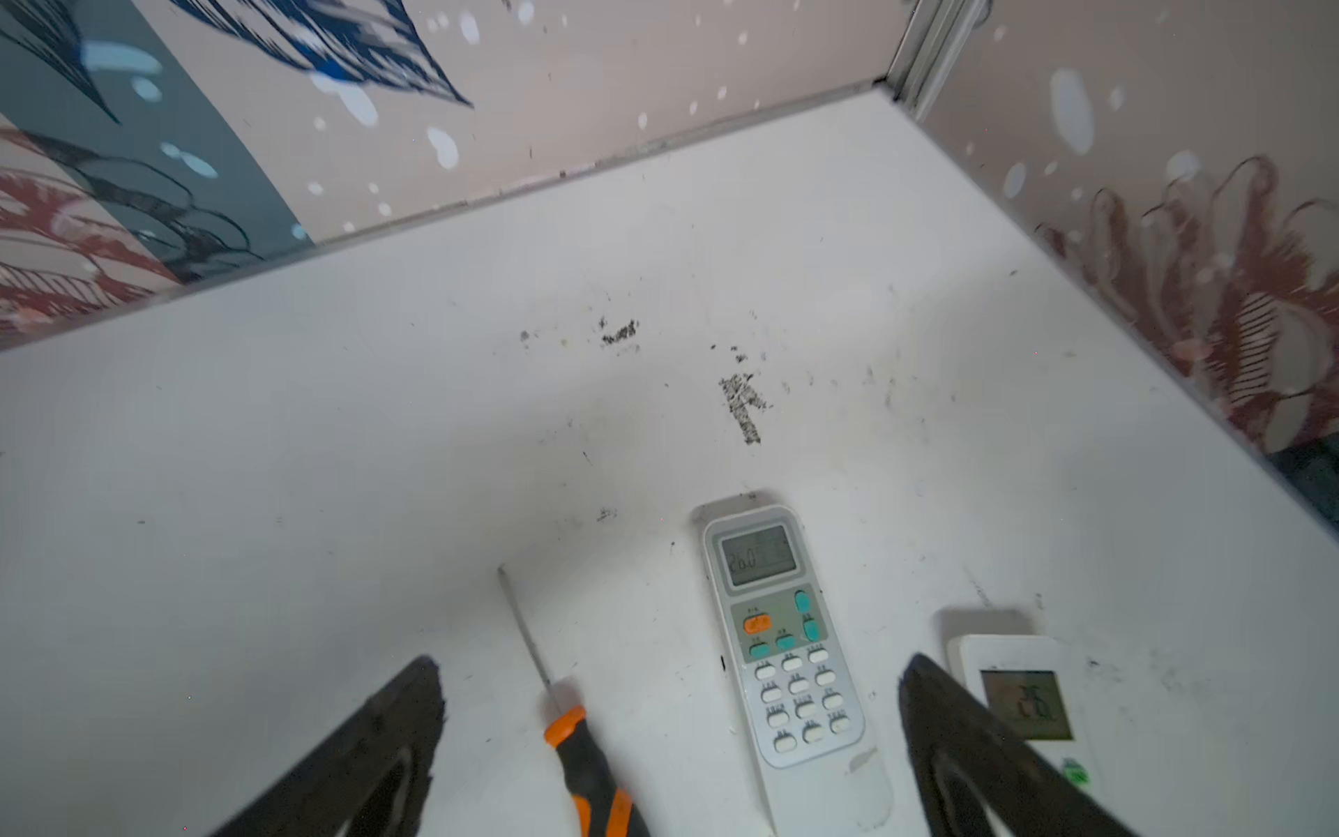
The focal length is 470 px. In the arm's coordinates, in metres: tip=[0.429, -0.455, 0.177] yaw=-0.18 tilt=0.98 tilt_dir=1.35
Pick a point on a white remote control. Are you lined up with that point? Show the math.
White remote control: at (825, 780)
Going straight down, the gripper lands at: (639, 686)
Gap right in the picture ≈ 0.087 m
Gap up in the picture ≈ -0.036 m
Picture right, in the arm's axes = (cos(yaw), sin(yaw)) = (cos(-0.18), sin(-0.18)) = (0.984, -0.179)
Picture up, in the arm's axes = (-sin(yaw), cos(yaw)) = (0.179, 0.984)
Move = gap right × picture right + gap up × picture up = 0.087 × (0.984, -0.179) + (-0.036) × (0.179, 0.984) = (0.079, -0.051) m
Target = tip + move = (0.429, -0.455) + (0.079, -0.051) = (0.508, -0.506) m
Distance to move = √(0.079² + (-0.051)²) = 0.094 m
Lined up (within 0.02 m)? 0.094 ≥ 0.02, so no
